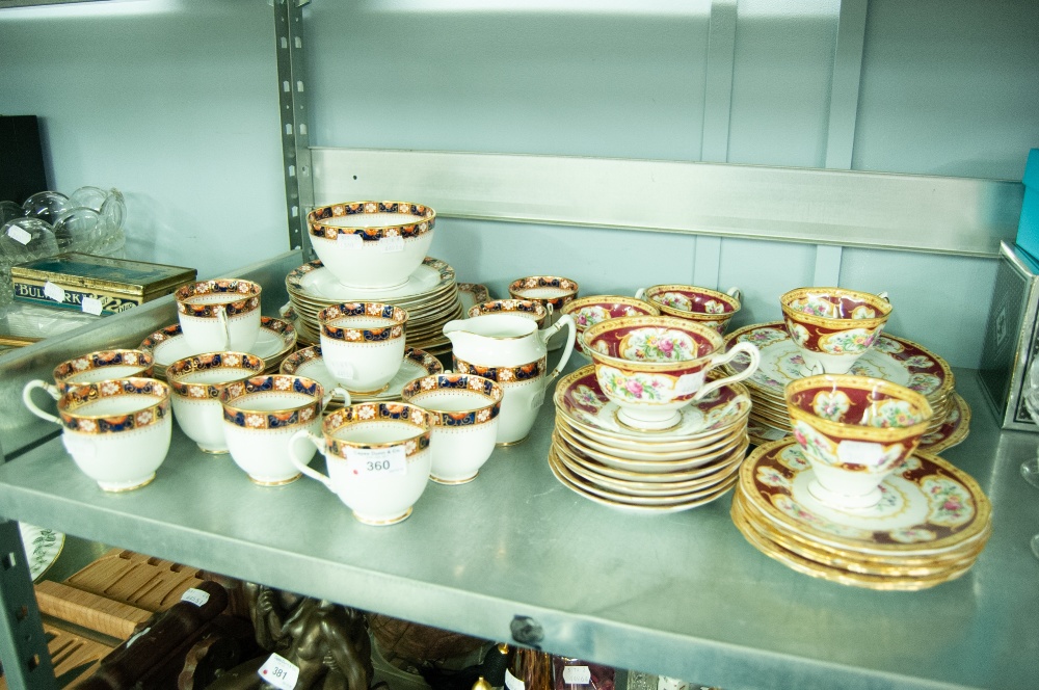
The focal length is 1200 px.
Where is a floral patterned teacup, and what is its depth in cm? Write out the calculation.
Position in the image: (659, 366)
Endpoints: (596, 366), (758, 362)
Size in the image = √((758 - 596)² + (366 - 362)²) = 162 px
Physical size ≈ 11.5 cm
Distance = focal length · physical size / size in the image = 1200 · 11.5 / 162 = 85.2 cm
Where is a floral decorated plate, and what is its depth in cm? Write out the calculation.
Position in the image: (879, 528)
Endpoints: (740, 488), (987, 520)
Size in the image = √((987 - 740)² + (520 - 488)²) = 249 px
Physical size ≈ 16.2 cm
Distance = focal length · physical size / size in the image = 1200 · 16.2 / 249 = 78.1 cm
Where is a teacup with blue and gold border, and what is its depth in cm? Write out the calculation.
Position in the image: (114, 429)
Endpoints: (22, 397), (168, 448)
Size in the image = √((168 - 22)² + (448 - 397)²) = 155 px
Physical size ≈ 11.1 cm
Distance = focal length · physical size / size in the image = 1200 · 11.1 / 155 = 85.9 cm
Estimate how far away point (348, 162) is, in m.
1.215
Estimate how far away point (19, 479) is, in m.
0.886
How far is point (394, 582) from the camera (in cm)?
78.1
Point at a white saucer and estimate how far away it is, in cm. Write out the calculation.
Position in the image: (339, 292)
Endpoints: (287, 286), (453, 280)
Size in the image = √((453 - 287)² + (286 - 280)²) = 166 px
Physical size ≈ 14.7 cm
Distance = focal length · physical size / size in the image = 1200 · 14.7 / 166 = 106.3 cm
